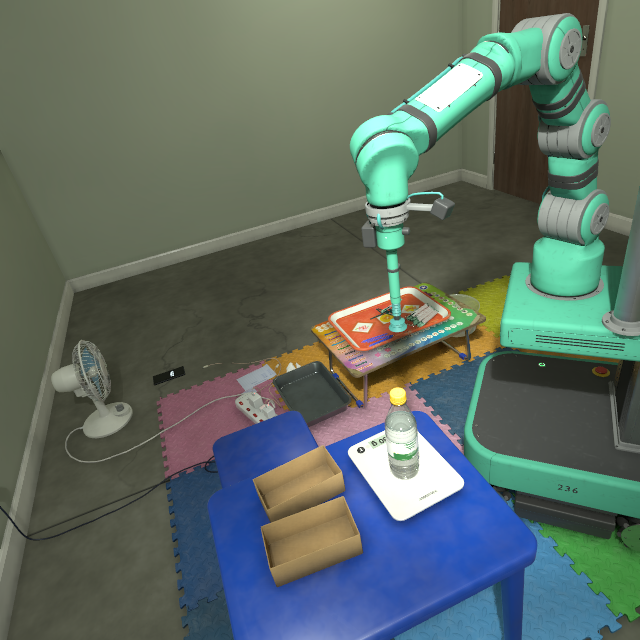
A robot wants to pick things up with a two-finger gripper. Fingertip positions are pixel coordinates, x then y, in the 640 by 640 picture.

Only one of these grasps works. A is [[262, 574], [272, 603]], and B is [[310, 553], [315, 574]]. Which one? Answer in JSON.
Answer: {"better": "B", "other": "slips"}

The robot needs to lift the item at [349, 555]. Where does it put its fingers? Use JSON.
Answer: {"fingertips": [[314, 549], [321, 572]]}

